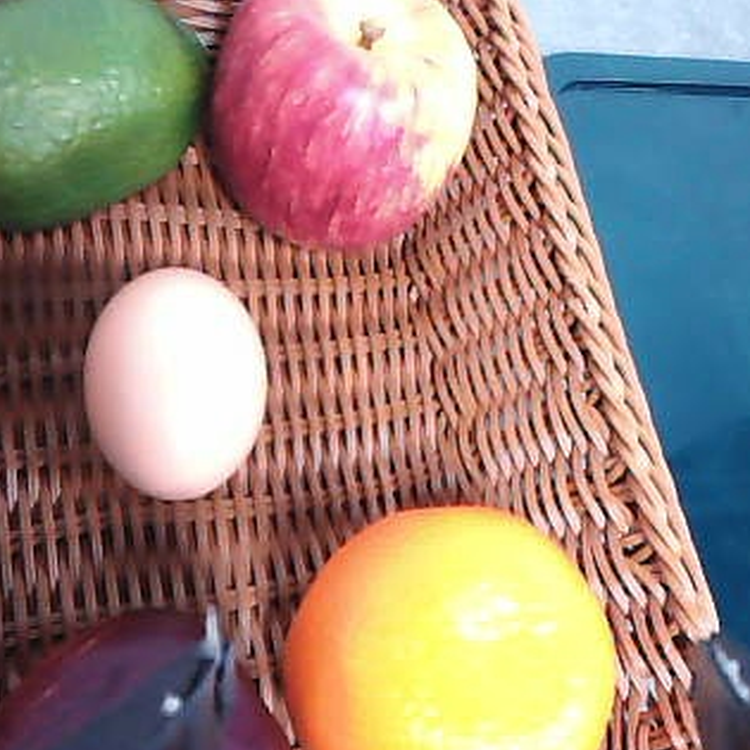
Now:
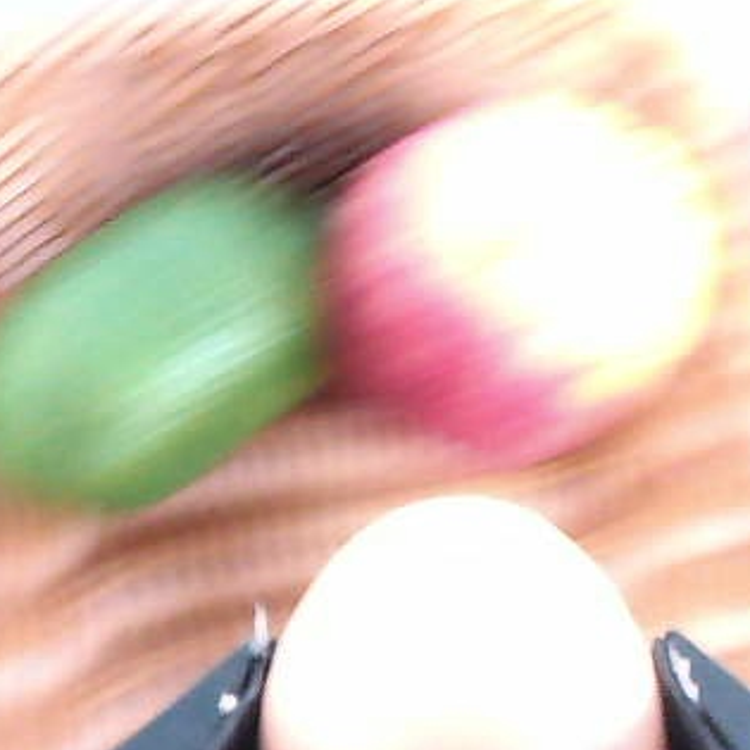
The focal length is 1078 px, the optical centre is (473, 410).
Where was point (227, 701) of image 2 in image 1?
on the gripper
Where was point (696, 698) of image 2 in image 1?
on the gripper
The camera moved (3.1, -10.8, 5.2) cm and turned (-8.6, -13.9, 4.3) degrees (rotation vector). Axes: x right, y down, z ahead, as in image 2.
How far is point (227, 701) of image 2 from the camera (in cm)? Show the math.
In image 1: it moves with the camera, so can't triangulate
Depth ≈ 10.8 cm
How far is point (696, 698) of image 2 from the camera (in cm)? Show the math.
In image 1: it moves with the camera, so can't triangulate
Depth ≈ 10.8 cm
